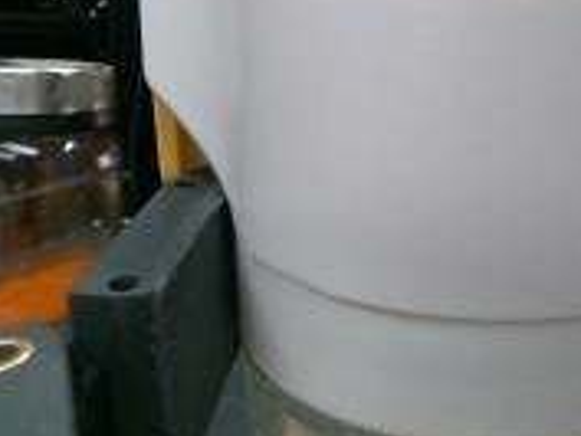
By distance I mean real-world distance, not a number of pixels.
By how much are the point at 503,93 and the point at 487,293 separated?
0.02 metres

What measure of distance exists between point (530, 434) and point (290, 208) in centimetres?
3.3

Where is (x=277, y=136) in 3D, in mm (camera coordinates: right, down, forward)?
(-1, -8, 71)

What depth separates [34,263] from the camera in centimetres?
22.2

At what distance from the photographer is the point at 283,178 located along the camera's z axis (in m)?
0.07

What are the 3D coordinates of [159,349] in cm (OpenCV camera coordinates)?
(-1.2, 1.2, 7.3)

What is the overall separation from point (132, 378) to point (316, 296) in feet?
0.06

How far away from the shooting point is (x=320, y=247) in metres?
0.07

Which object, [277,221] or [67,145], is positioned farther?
[67,145]

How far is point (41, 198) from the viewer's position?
217mm

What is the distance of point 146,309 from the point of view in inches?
2.80

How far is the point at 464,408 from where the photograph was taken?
0.07 meters

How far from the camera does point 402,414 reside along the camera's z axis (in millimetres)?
74

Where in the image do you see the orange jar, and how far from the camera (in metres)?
(14, 195), 0.215 metres

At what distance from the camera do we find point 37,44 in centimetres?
126.1

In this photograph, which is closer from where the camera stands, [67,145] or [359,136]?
[359,136]
